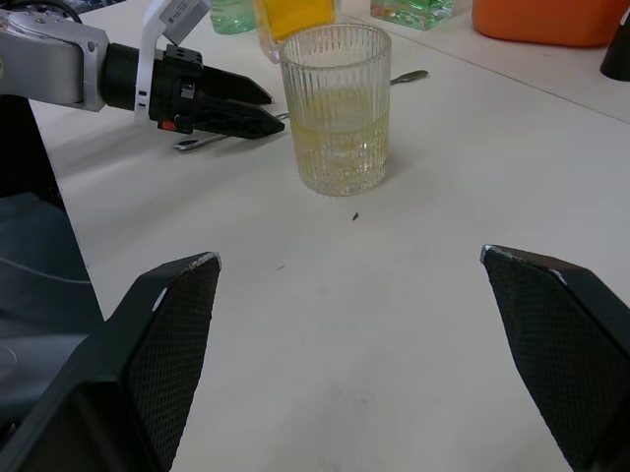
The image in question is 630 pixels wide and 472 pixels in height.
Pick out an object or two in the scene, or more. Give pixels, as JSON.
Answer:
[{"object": "glass", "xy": [337, 107]}]

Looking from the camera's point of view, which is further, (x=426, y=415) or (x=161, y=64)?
(x=161, y=64)

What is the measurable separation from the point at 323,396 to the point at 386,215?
127mm

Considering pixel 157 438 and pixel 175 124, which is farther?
pixel 175 124

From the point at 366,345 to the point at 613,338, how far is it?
143 millimetres

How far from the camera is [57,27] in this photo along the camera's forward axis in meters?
0.278

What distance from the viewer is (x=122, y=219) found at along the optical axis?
279 mm

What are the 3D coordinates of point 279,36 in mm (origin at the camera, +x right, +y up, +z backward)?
(-39, 218, -424)

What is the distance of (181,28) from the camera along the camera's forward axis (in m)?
0.286

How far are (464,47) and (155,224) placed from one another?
0.375 meters

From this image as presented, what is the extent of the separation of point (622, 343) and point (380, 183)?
0.758 feet

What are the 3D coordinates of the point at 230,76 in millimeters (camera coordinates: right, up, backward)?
(-73, 138, -337)

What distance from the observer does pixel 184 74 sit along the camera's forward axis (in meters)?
0.294

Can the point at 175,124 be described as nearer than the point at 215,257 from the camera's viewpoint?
No

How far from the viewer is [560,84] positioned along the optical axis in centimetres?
35.2

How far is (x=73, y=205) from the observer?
0.294 metres

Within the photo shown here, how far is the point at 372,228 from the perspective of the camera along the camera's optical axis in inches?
9.98

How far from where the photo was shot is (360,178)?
0.901ft
